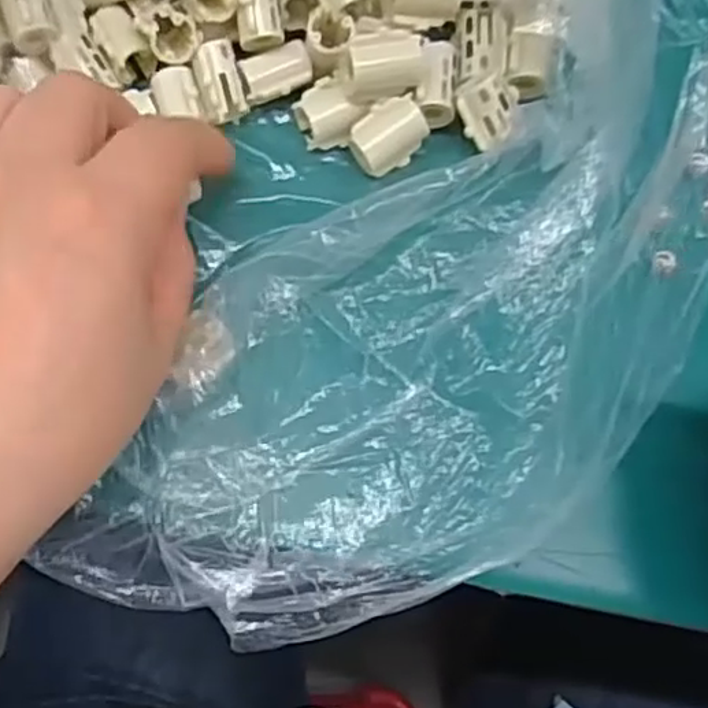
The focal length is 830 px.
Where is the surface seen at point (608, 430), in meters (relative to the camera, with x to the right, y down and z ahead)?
(0.076, 0.024, 0.261)

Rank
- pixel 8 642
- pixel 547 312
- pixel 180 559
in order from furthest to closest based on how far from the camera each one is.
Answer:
pixel 8 642 > pixel 547 312 > pixel 180 559

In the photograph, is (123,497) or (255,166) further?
(255,166)

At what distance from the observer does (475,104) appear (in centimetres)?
26.3

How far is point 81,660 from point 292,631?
0.254 meters

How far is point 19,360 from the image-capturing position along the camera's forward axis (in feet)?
0.578

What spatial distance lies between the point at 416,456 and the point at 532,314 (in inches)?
2.07

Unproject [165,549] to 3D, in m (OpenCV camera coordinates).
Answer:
(-0.053, 0.055, 0.224)

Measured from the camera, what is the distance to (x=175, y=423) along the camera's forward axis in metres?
0.232

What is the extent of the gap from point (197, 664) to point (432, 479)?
9.74 inches

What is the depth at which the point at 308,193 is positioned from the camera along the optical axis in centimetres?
26.2

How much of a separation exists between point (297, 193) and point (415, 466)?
0.297 feet

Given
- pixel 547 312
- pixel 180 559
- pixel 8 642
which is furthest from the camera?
pixel 8 642

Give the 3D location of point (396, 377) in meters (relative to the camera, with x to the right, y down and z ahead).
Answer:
(0.012, 0.007, 0.249)

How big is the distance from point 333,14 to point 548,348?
0.391 ft

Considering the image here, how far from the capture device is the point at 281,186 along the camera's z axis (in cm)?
26.2

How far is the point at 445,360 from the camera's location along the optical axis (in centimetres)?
24.9

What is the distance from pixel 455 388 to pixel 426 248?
0.149ft

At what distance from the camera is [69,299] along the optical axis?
180 millimetres

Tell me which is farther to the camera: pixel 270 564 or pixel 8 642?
pixel 8 642

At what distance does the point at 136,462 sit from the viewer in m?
0.231

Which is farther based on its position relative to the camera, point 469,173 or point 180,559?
point 469,173

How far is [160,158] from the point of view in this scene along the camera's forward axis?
205 mm
